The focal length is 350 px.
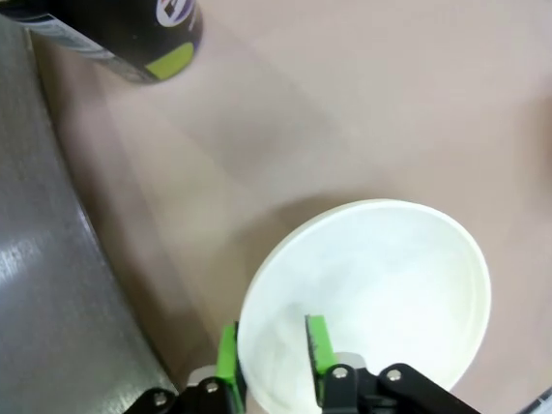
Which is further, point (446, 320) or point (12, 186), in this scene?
point (446, 320)

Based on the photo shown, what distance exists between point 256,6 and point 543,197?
24.5 cm

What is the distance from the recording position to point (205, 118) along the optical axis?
156mm

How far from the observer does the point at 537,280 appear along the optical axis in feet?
0.778

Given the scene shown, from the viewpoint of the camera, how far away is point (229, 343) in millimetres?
134

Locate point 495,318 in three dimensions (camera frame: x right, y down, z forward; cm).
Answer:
(17.6, 8.9, 23.3)

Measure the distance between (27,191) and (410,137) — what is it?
0.199 meters

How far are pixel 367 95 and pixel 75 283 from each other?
177mm

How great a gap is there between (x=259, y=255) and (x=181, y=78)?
0.094 m

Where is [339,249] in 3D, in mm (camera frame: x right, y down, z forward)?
(30, 19, 160)

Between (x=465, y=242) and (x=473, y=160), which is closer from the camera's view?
(x=465, y=242)

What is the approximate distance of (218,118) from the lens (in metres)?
0.157

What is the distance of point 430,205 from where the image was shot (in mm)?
193

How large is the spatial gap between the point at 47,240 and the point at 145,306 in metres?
0.061

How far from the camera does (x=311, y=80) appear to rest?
0.163 meters

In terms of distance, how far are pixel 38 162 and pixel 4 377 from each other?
5.50 inches

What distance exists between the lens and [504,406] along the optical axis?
0.841ft

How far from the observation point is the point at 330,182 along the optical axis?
0.577 feet

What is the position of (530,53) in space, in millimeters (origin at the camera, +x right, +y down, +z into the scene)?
(186, -110, 189)

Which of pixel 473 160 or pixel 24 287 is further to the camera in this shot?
pixel 473 160

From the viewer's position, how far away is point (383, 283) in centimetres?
17.2
